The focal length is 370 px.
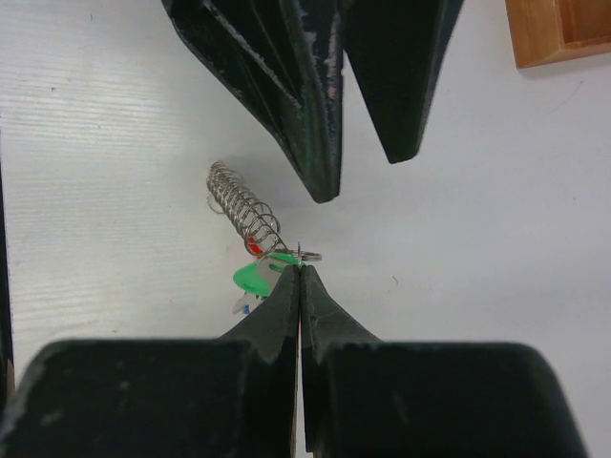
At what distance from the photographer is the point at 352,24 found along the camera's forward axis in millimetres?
131

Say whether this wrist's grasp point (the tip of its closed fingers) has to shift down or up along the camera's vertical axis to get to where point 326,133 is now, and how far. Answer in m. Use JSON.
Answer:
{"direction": "up", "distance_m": 0.045}

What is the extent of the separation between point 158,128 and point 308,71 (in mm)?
220

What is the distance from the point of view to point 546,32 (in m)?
0.35

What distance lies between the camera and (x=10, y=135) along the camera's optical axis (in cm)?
24.9

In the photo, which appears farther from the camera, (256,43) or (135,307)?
(135,307)

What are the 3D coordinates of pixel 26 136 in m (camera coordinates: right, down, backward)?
(-0.191, -0.064, -0.252)

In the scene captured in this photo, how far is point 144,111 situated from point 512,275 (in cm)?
38.8

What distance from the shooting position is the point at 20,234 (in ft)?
0.83

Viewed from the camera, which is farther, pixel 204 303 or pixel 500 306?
pixel 500 306

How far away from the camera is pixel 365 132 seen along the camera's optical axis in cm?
33.3

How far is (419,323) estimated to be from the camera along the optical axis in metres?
0.36

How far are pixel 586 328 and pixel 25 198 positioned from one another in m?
0.58

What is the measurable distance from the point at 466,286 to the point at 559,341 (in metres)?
0.16

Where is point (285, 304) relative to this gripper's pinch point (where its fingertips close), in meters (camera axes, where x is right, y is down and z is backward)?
(-0.003, 0.003, 0.049)

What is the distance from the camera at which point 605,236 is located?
0.44 meters

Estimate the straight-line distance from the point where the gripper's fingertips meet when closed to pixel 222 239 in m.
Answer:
0.16

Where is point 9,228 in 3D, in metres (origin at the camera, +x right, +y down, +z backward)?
(-0.202, -0.001, -0.251)

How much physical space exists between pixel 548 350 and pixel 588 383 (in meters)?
0.08

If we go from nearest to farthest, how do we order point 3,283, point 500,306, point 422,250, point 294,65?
point 294,65
point 3,283
point 422,250
point 500,306

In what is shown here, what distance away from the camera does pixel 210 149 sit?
11.45 inches

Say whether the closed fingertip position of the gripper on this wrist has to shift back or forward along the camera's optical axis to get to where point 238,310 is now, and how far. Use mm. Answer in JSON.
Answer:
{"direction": "forward", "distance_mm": 153}

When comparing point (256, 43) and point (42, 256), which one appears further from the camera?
point (42, 256)

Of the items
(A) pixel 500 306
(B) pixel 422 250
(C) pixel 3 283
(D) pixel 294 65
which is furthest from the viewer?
(A) pixel 500 306

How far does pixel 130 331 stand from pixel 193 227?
9.1cm

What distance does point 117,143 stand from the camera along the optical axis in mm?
270

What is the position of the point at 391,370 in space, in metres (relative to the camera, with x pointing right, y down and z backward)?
(0.008, 0.012, -0.033)
